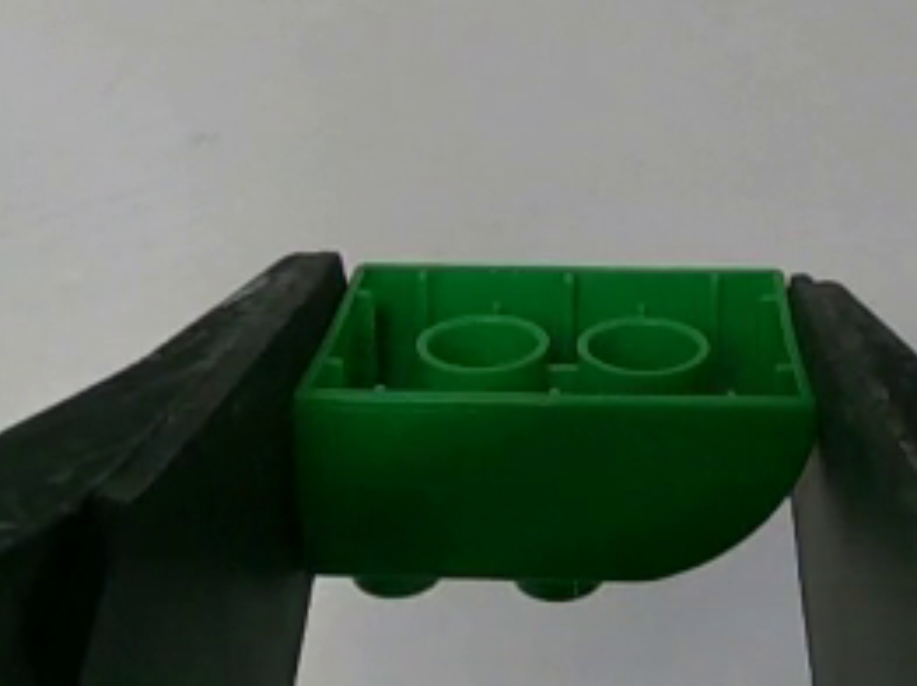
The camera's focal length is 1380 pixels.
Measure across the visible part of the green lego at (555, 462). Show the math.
True span ~ 3.4 cm
Edge pixels: (554, 597), (558, 271)
Apparent span = sqrt((558 - 554)**2 + (597 - 271)**2) = 326 px
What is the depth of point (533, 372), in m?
0.13
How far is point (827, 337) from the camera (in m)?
0.12
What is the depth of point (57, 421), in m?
0.10
